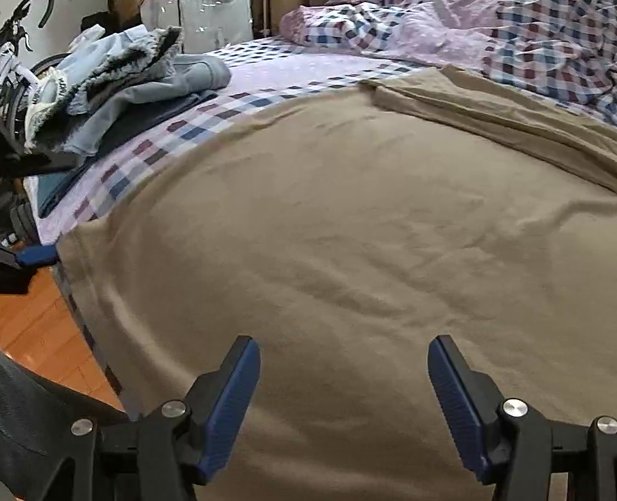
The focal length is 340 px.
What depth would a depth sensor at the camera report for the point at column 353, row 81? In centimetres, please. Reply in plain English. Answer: 50.3 cm, roughly.
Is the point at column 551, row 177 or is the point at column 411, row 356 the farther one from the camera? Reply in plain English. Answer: The point at column 551, row 177, I'd say.
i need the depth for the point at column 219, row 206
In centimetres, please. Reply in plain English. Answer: Its depth is about 23.7 cm.
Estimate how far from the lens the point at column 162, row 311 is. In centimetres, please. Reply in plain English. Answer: 19.8 cm or so.
